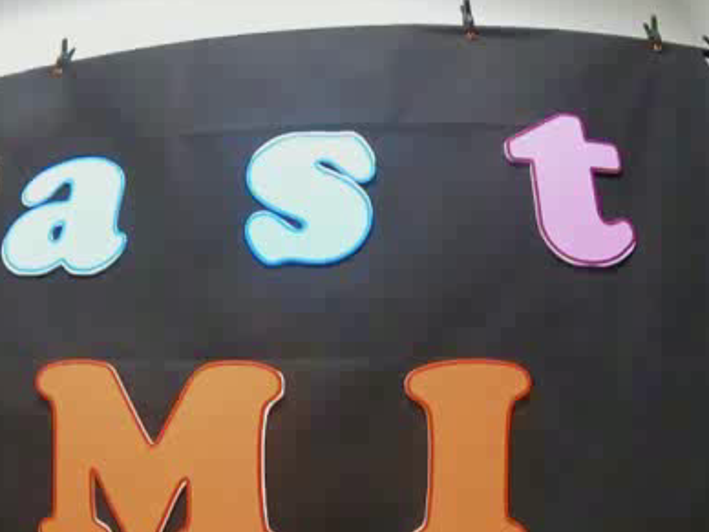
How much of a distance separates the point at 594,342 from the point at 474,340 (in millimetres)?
165

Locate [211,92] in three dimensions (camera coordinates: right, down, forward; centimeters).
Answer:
(-24.1, -35.1, 98.0)

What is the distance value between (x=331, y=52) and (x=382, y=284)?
0.521 meters

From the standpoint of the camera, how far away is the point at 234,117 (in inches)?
37.30

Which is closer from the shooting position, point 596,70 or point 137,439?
point 137,439

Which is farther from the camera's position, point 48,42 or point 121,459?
point 48,42

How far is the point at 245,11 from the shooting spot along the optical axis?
129.6 centimetres

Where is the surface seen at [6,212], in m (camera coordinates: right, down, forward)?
(-0.583, -0.123, 0.892)

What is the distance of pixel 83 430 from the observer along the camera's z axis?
2.338 ft

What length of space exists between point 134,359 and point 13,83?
30.34 inches

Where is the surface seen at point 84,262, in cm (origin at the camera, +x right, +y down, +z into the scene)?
(-40.0, -1.6, 83.3)

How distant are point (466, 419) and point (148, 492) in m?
0.416

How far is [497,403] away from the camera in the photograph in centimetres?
70.7

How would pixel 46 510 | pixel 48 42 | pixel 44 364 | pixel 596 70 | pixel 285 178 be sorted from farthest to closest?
1. pixel 48 42
2. pixel 596 70
3. pixel 285 178
4. pixel 44 364
5. pixel 46 510

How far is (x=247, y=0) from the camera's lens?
1317 mm

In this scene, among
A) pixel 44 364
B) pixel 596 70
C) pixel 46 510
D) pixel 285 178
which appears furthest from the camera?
pixel 596 70

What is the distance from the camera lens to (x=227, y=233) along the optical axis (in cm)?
84.1

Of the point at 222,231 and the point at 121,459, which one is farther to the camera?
the point at 222,231

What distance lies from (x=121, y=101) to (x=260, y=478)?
77.8cm

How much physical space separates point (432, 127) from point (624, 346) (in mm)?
471

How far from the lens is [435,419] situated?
701 millimetres

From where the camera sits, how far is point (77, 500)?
672mm

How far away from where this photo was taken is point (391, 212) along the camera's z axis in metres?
0.842
